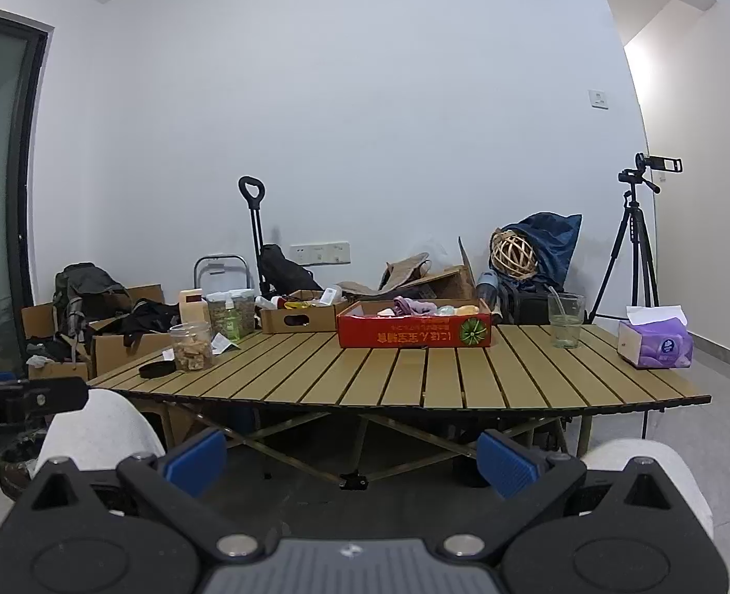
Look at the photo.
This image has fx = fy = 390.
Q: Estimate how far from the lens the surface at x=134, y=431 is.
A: Roughly 0.32 metres
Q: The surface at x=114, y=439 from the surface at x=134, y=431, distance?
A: Roughly 0.04 metres
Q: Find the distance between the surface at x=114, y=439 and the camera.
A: Roughly 0.29 metres
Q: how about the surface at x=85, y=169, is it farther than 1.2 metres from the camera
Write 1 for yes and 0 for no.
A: 1
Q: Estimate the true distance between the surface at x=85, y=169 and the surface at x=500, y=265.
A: Roughly 2.31 metres
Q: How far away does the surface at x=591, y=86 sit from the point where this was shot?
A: Roughly 1.34 metres
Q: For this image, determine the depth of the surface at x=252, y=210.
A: Roughly 1.40 metres
